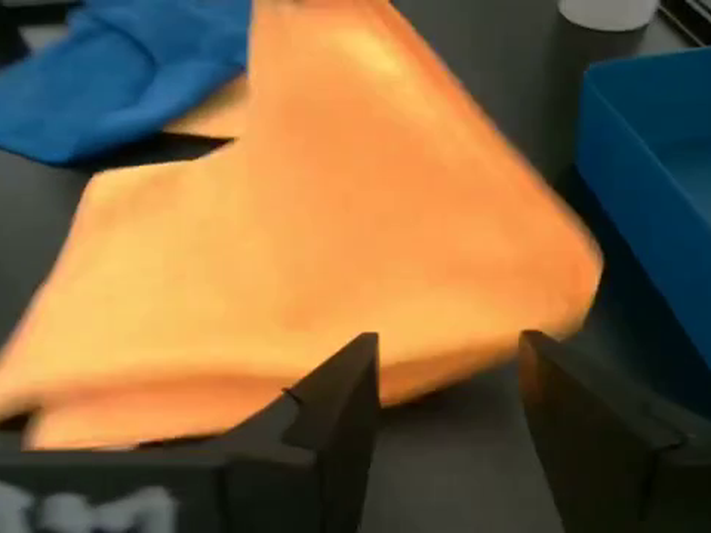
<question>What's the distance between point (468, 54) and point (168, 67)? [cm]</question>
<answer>26.1 centimetres</answer>
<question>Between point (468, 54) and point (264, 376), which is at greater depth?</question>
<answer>Point (468, 54)</answer>
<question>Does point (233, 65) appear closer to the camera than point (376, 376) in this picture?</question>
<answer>No</answer>
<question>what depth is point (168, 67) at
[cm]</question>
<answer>41.1 centimetres</answer>
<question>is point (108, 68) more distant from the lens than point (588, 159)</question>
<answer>Yes</answer>
